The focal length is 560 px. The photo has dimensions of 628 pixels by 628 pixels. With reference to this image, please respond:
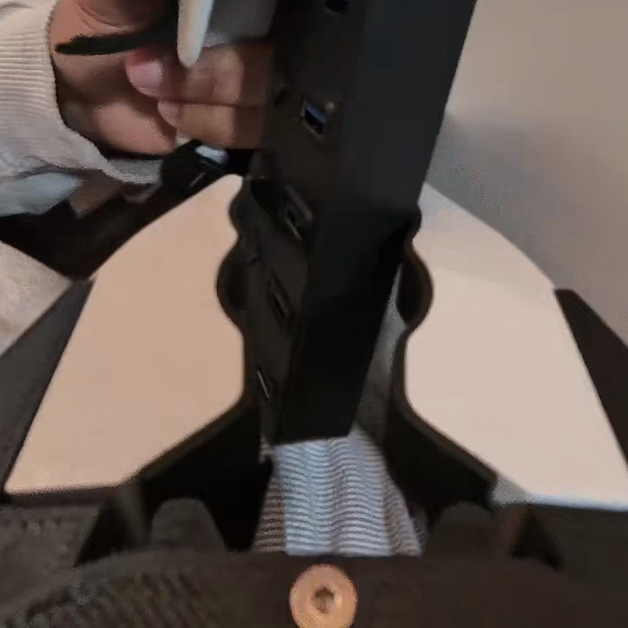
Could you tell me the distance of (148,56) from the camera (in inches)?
6.03

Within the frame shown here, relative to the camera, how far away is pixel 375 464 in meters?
0.187

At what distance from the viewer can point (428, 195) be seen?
0.117 metres

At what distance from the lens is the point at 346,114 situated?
9.4 centimetres

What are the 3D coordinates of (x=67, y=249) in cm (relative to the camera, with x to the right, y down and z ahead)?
(-13.4, -3.9, 30.5)

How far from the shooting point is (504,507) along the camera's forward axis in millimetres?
69

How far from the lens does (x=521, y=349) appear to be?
0.084 meters

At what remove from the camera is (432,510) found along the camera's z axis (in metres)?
0.082

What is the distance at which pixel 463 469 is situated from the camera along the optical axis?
71 millimetres

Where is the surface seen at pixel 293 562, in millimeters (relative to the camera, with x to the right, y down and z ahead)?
(-2, 23, 58)

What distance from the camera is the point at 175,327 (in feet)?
0.285
